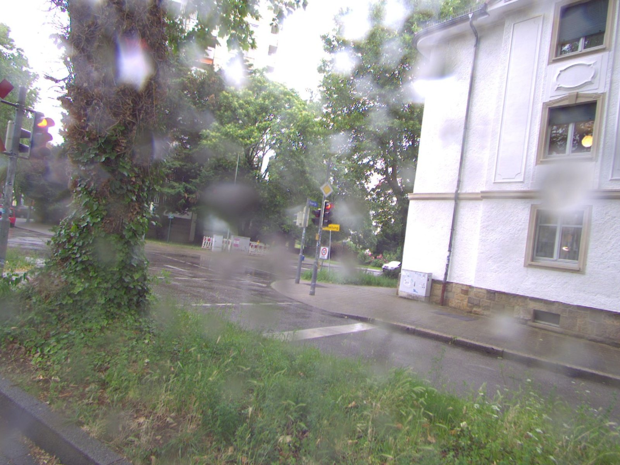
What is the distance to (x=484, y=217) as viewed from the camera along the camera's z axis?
40.6 ft

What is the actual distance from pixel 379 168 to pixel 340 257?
32.7 meters

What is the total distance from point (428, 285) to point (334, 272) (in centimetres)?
589

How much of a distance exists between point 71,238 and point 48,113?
76.6 ft

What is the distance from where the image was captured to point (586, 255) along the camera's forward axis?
400 inches

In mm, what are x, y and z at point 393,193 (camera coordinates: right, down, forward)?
(5243, -2316, 23877)

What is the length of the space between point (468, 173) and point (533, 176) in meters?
2.27

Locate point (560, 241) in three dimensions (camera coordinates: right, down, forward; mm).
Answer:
(7230, 256, 10864)

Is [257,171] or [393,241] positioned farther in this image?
[393,241]

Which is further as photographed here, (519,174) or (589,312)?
(519,174)

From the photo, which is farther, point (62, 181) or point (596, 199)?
point (62, 181)

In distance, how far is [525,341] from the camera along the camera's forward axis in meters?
8.80

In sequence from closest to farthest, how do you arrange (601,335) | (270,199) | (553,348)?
(553,348) → (601,335) → (270,199)

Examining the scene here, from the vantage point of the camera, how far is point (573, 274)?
34.1 feet

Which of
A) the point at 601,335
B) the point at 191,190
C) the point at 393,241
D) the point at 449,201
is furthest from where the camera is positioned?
the point at 393,241

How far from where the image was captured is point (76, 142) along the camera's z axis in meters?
31.9

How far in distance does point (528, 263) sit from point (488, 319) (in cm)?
200

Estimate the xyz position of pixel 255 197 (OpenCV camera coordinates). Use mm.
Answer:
(-4821, -2996, 34477)

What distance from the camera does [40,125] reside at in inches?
282

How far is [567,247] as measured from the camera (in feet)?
36.4

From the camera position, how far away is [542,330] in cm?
1062

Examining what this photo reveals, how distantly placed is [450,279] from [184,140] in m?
28.9

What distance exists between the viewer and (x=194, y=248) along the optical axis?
3178 centimetres
